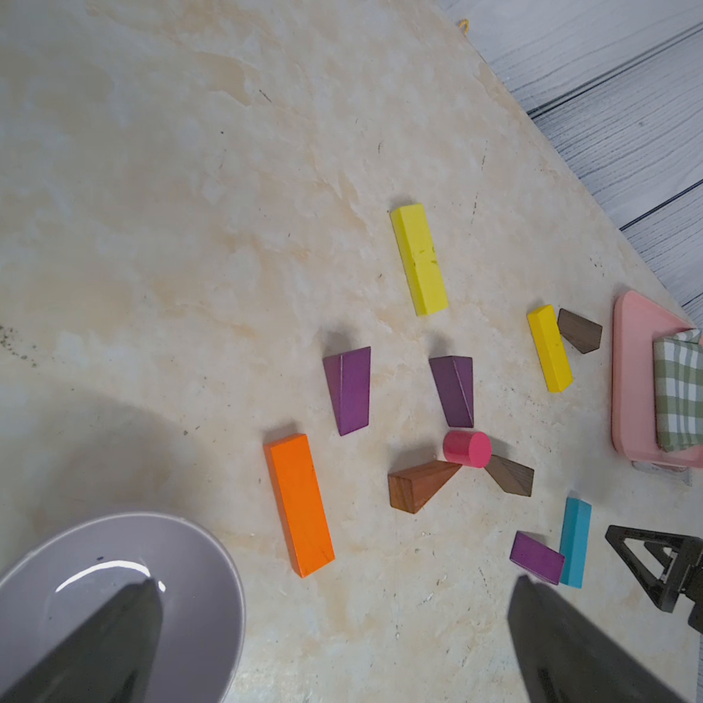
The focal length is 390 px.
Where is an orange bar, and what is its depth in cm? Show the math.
Location: (289, 452)
Edges: (284, 438), (315, 570)
Size in pixels = sqrt((315 - 284)^2 + (570 - 438)^2) = 136 px
True size: about 9.0 cm
Distance from the camera = focal length * true size / size in pixels = 390 * 9.0 / 136 = 25.8 cm
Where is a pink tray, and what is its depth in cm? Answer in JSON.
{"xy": [644, 320], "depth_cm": 58.2}
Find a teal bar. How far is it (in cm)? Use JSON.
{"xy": [577, 511], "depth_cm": 44.7}
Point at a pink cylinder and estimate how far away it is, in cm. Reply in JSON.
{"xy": [464, 445], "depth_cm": 34.4}
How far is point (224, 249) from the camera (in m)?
0.271
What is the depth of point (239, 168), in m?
0.280
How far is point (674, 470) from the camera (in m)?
0.612
